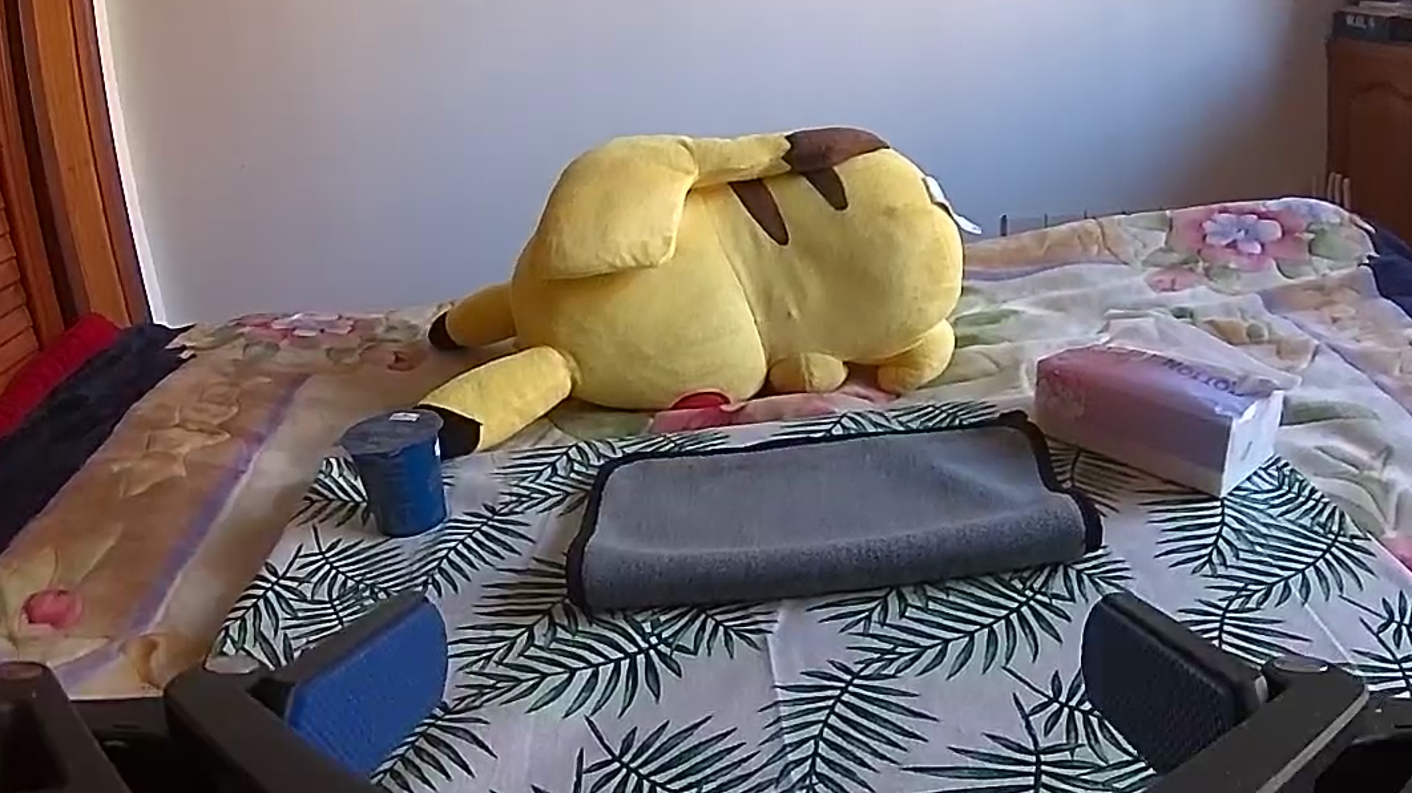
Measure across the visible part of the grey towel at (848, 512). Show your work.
Real size ~ 28.5 cm
Edge pixels: (574, 543), (1059, 489)
Size in the image = sqrt((1059 - 574)**2 + (543 - 489)**2) = 488 px
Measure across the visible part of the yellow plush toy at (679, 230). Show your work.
Real size ~ 21.1 cm
Edge pixels: (666, 137), (702, 392)
Size in the image = sqrt((702 - 666)**2 + (392 - 137)**2) = 258 px
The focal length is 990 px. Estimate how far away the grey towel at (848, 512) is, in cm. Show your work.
Distance = focal length * real size / size in the image = 990 * 28.5 / 488 = 57.8 cm
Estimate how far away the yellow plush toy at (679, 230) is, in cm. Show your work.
Distance = focal length * real size / size in the image = 990 * 21.1 / 258 = 81.0 cm
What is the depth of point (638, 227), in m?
0.752
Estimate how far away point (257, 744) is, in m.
0.076
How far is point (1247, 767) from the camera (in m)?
0.074
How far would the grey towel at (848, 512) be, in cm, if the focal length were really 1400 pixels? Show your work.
Distance = focal length * real size / size in the image = 1400 * 28.5 / 488 = 81.8 cm
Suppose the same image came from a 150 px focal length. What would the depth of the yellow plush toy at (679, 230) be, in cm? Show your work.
Distance = focal length * real size / size in the image = 150 * 21.1 / 258 = 12.3 cm
